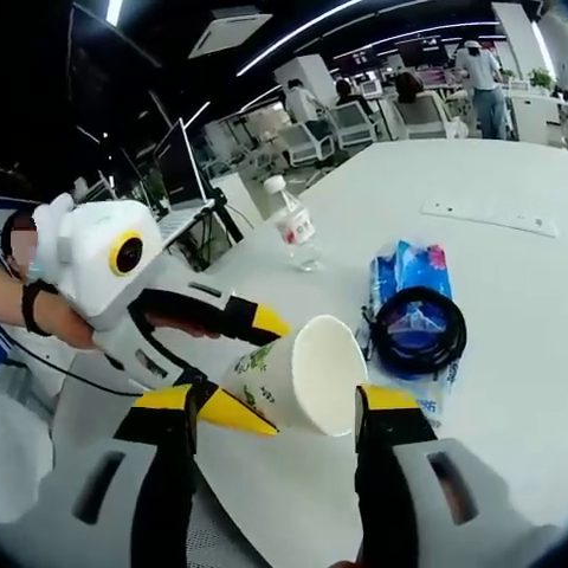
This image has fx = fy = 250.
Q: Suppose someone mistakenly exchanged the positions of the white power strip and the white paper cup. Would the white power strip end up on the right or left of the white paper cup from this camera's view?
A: Left.
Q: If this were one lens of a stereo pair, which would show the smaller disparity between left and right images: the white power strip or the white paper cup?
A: The white power strip.
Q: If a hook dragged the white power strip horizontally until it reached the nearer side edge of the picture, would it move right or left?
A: Right.
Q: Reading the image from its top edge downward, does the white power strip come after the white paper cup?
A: No.
